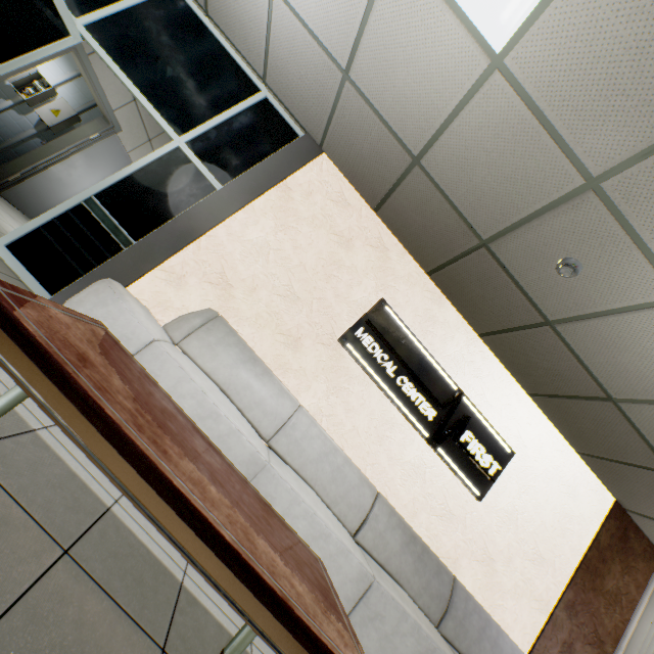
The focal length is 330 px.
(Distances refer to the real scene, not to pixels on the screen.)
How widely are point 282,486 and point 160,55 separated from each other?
4.68m

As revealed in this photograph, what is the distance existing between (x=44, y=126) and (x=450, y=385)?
25.1ft

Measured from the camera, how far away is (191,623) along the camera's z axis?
55.6 inches

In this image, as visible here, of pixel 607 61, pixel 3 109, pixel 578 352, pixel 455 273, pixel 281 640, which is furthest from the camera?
pixel 3 109

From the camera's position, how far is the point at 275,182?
12.1ft

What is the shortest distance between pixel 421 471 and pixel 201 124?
15.1ft

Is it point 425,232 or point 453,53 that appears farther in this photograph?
point 425,232

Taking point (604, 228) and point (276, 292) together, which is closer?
point (604, 228)

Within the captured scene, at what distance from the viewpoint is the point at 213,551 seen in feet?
2.74

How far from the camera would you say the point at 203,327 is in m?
3.04

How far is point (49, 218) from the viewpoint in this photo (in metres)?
3.12

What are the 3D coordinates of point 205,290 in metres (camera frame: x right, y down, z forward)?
(-1.24, -0.37, 3.35)

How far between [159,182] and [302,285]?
186 cm

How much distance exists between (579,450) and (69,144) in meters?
8.79

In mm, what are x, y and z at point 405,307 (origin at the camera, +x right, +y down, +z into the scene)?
(936, -239, 3914)

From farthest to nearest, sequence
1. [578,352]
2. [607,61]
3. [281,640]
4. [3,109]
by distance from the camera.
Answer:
[3,109] → [578,352] → [607,61] → [281,640]

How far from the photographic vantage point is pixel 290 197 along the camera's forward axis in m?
3.75

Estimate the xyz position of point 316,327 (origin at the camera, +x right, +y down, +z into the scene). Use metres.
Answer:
(-0.12, 0.01, 3.59)

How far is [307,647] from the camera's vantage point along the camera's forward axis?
86cm

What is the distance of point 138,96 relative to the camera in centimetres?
352

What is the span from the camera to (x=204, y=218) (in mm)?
3430

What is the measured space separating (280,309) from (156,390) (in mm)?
2155

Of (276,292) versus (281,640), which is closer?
(281,640)
